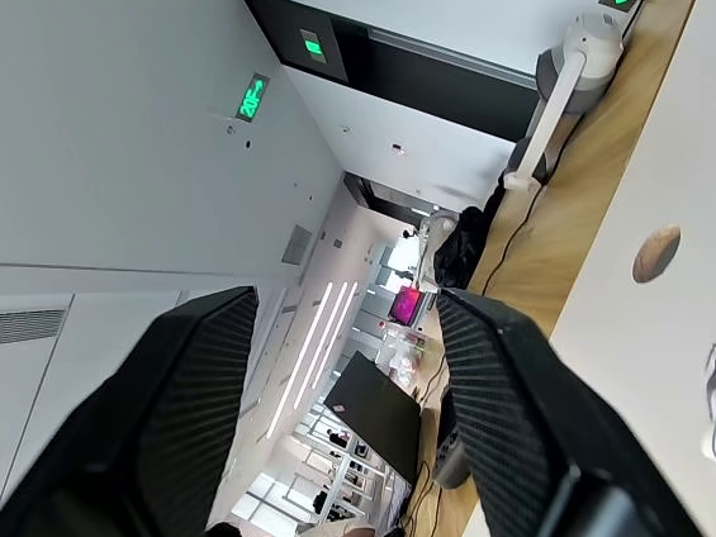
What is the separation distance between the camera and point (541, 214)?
26.05 inches

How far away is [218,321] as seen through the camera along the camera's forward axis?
80 mm

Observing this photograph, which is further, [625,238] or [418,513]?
[418,513]

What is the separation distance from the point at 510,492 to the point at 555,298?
1.457 feet

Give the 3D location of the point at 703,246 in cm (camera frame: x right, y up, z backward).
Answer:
(22.5, 1.4, -25.1)

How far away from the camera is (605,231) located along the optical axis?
395mm

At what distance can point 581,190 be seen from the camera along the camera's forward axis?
52.6 cm

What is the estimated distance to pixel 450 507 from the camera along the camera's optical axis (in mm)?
507

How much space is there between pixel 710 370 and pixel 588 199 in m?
0.34

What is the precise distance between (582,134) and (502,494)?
2.301 ft

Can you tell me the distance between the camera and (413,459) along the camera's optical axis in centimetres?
82.5

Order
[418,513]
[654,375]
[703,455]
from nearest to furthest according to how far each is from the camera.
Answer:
[703,455] → [654,375] → [418,513]

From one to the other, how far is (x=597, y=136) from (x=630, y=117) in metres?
0.09

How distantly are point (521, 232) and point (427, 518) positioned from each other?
52.9cm

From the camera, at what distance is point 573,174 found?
586mm

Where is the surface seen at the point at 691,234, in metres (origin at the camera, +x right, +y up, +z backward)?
(0.231, 0.023, -0.267)

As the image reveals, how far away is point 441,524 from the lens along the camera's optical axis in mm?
511

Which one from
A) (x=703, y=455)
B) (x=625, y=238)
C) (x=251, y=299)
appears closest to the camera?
(x=251, y=299)

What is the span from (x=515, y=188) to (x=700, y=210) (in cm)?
46.9

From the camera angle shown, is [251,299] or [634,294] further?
[634,294]

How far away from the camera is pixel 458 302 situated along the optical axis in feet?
0.30

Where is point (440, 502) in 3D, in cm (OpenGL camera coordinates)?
(12.1, -34.3, -55.5)

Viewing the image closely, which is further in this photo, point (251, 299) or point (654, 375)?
point (654, 375)
